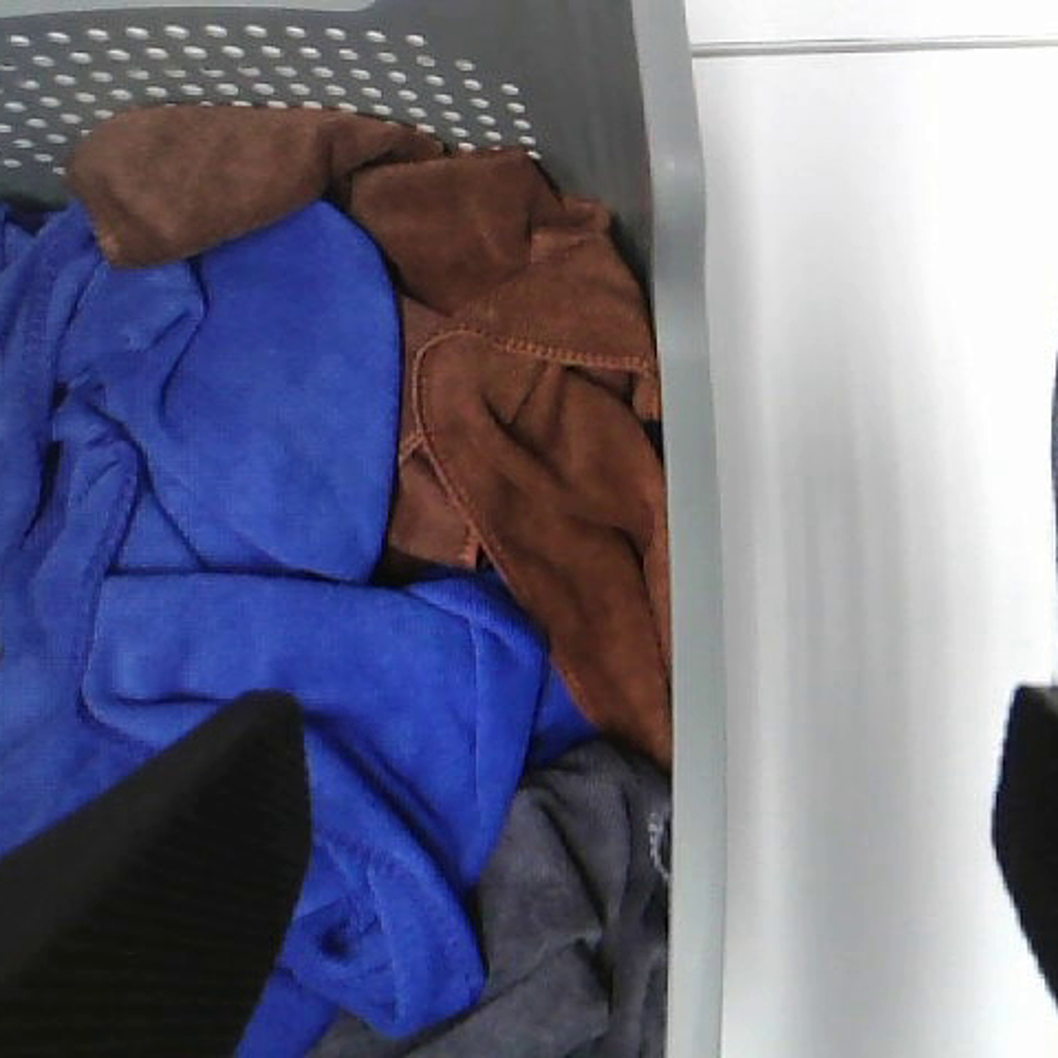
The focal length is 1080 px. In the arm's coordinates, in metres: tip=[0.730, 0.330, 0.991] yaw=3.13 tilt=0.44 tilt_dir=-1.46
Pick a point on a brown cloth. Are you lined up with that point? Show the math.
Brown cloth: pixel (525, 375)
Where the gripper would land: (673, 637)
Gap right in the picture ≈ -0.044 m
Gap up in the picture ≈ 0.074 m
Picture right, in the arm's axes = (cos(yaw), sin(yaw)) = (cos(3.13), sin(3.13)) = (-1.000, 0.012)
Picture up, in the arm's axes = (-sin(yaw), cos(yaw)) = (-0.012, -1.000)
Move = gap right · picture right + gap up · picture up = -0.044 · (-1.000, 0.012) + 0.074 · (-0.012, -1.000) = (0.043, -0.075) m
Goal = tip + move = (0.730, 0.330) + (0.043, -0.075) = (0.773, 0.255) m
Distance to move = √(0.043² + (-0.075)²) = 0.086 m
Lined up (within 0.02 m)? 0.086 ≥ 0.02, so no
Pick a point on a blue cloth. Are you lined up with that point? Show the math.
Blue cloth: pixel (217, 486)
Where the gripper would land: (673, 637)
Gap right in the picture ≈ -0.125 m
Gap up in the picture ≈ 0.041 m
Picture right, in the arm's axes = (cos(yaw), sin(yaw)) = (cos(3.13), sin(3.13)) = (-1.000, 0.012)
Picture up, in the arm's axes = (-sin(yaw), cos(yaw)) = (-0.012, -1.000)
Move = gap right · picture right + gap up · picture up = -0.125 · (-1.000, 0.012) + 0.041 · (-0.012, -1.000) = (0.125, -0.043) m
Goal = tip + move = (0.730, 0.330) + (0.125, -0.043) = (0.855, 0.287) m
Distance to move = √(0.125² + (-0.043)²) = 0.132 m
Lined up (within 0.02 m)? 0.132 ≥ 0.02, so no
